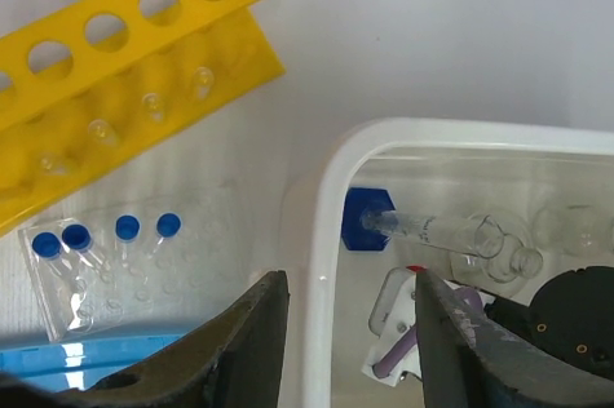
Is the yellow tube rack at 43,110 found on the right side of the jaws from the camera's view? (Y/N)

N

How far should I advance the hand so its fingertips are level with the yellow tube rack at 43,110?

About 13.0 centimeters along the axis.

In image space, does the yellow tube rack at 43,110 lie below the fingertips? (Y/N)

N.

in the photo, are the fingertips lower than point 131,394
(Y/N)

N.

